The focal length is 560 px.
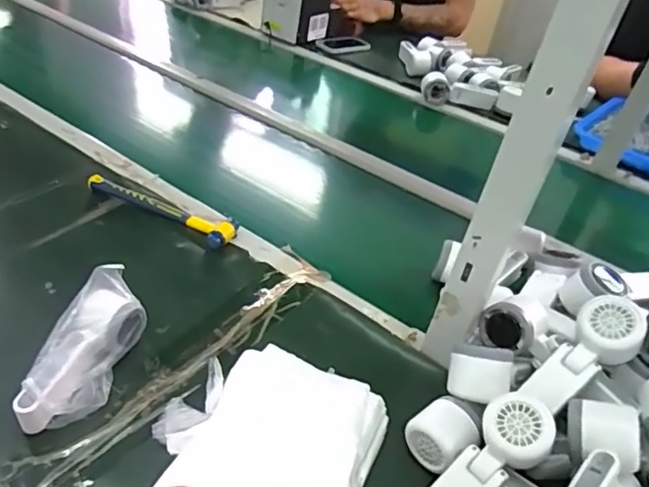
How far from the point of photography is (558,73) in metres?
0.451

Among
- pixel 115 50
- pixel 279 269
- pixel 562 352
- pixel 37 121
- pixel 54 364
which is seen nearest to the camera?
pixel 54 364

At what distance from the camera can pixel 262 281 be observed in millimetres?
725

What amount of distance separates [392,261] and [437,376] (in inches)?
70.61

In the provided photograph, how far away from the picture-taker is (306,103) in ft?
5.477

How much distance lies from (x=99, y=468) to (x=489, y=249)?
42.4cm

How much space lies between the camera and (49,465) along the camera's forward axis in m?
0.488

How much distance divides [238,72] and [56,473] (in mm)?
1421

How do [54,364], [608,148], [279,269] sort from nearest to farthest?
[54,364] → [279,269] → [608,148]

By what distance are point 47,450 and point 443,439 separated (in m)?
0.370

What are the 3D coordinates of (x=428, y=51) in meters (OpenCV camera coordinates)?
(0.250, -0.467, 1.397)

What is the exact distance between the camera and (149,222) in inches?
30.65

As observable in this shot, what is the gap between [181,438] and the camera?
1.547ft

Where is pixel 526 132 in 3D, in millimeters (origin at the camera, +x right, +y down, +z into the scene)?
(166, -92, 480)

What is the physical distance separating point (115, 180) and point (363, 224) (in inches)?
66.16

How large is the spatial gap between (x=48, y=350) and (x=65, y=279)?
20.2cm

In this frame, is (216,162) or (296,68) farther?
(216,162)

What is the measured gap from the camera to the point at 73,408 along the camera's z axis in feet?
1.707

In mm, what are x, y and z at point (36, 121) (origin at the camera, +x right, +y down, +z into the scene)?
(-521, -220, 975)

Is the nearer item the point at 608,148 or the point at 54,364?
the point at 54,364

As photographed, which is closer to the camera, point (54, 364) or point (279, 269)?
point (54, 364)

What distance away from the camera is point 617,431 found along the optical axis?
49.7 cm

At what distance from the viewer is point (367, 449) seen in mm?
520
